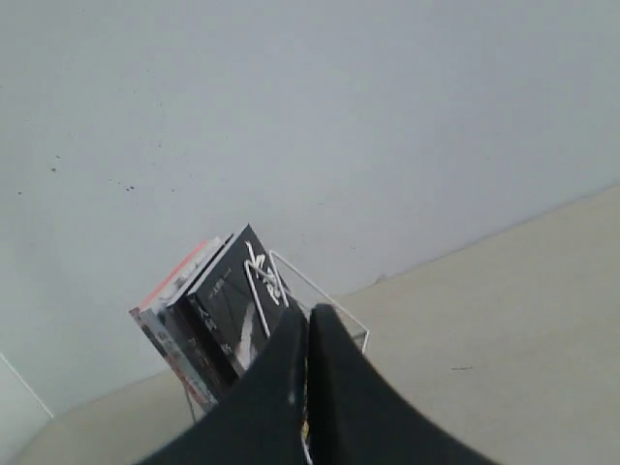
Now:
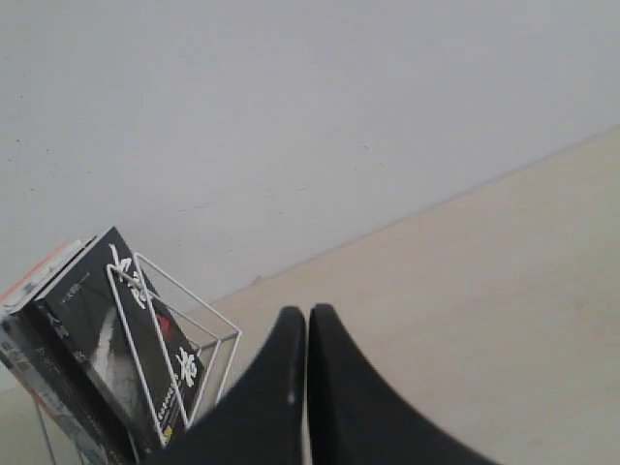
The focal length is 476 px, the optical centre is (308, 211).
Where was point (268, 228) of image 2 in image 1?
[394, 224]
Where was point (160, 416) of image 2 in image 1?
hidden
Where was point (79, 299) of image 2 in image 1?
[222, 294]
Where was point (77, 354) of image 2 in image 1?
[223, 346]
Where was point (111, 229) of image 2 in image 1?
[246, 227]
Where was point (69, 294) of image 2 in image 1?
[215, 290]
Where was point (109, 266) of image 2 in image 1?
[247, 263]
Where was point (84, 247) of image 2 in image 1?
[224, 244]
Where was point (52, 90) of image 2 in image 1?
[190, 98]
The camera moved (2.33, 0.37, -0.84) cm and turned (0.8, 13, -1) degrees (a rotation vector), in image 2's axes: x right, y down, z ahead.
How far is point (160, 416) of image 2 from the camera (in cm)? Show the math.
Same point in image 1: hidden, so can't triangulate
Depth by eye: about 47.7 cm
